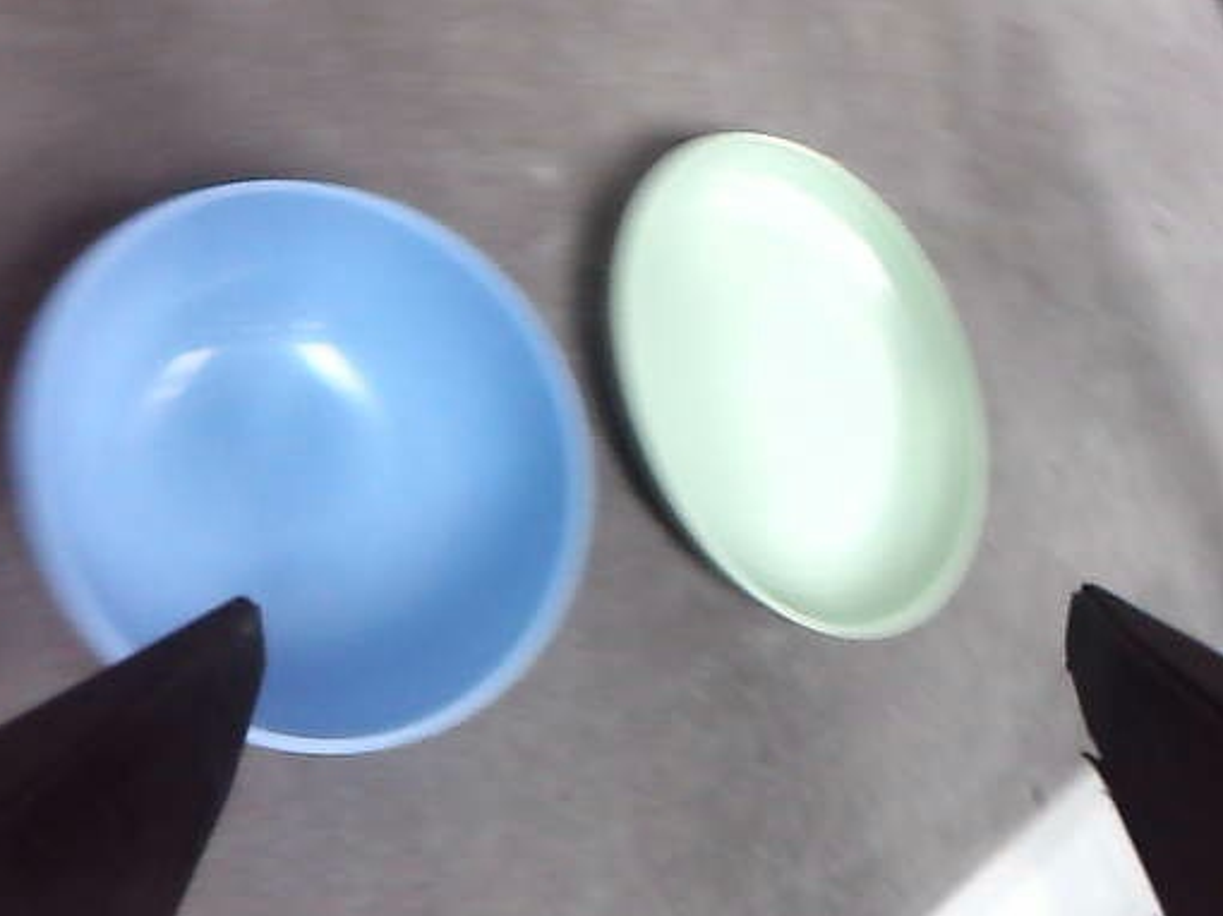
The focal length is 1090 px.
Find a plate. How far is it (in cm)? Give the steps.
Pixel: (797, 382)
Edge pixels: (728, 132), (864, 639)
Span in the image = sqrt((864 - 728)^2 + (639 - 132)^2) = 525 px
Actual span ≈ 20.2 cm
Depth = focal length * actual span / span in the image = 1090 * 20.2 / 525 = 41.9 cm
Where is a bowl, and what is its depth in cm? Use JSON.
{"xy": [305, 459], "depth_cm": 30.0}
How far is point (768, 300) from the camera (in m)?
0.448
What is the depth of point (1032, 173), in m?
0.638
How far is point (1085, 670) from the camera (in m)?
0.116
